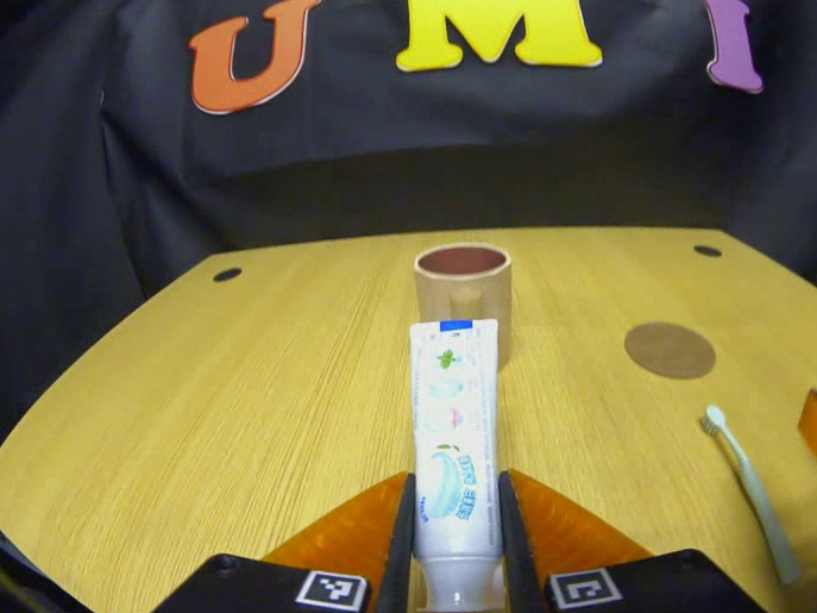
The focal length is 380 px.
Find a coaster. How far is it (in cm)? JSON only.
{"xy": [671, 349], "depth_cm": 31.5}
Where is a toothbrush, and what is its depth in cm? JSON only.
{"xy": [752, 492], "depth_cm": 16.5}
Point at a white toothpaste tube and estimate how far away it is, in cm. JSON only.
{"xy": [453, 430], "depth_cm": 13.0}
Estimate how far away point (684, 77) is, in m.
0.44
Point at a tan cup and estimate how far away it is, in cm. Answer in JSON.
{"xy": [464, 286], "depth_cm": 25.4}
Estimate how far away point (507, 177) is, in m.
0.58
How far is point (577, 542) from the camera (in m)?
0.09
